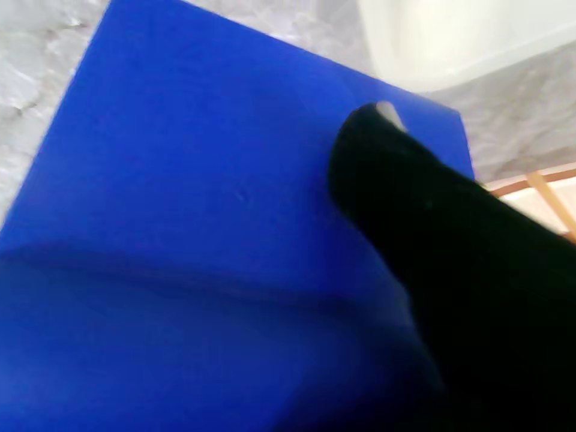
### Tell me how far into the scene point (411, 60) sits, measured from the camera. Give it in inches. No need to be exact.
I'd say 8 inches.

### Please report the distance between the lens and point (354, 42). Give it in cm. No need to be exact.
Roughly 19 centimetres from the viewpoint.

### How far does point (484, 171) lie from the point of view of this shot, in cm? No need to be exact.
Roughly 35 centimetres.

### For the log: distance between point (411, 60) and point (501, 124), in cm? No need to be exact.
My estimate is 13 centimetres.

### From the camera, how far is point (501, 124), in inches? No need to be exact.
Depth: 11 inches.

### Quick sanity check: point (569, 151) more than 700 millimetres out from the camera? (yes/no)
No

